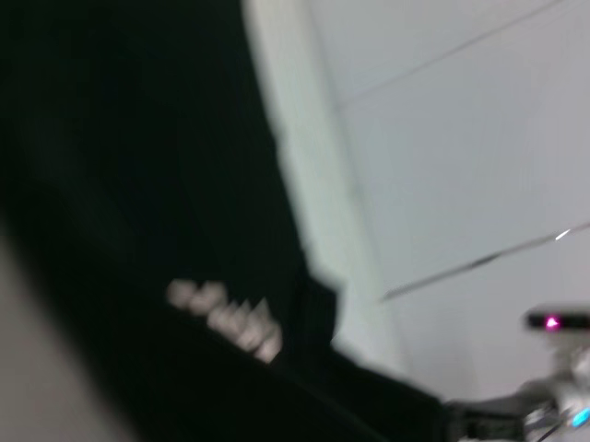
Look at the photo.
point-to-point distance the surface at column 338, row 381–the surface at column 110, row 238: 319 mm
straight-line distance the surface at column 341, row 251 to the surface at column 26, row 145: 558 mm
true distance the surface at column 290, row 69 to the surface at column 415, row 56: 347 mm
